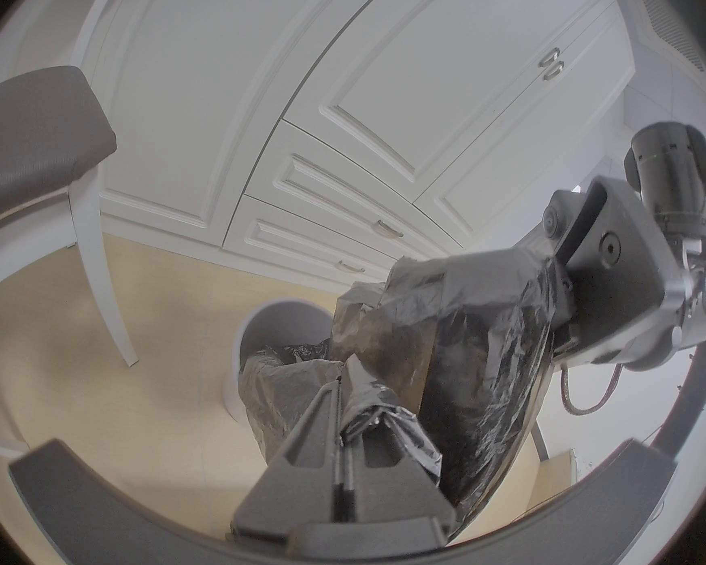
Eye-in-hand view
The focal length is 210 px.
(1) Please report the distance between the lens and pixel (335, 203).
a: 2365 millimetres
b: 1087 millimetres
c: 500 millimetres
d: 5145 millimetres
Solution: c
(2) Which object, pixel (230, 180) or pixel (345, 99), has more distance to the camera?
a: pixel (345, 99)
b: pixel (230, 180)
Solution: b
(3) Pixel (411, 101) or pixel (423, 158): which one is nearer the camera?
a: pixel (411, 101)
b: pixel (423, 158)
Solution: a
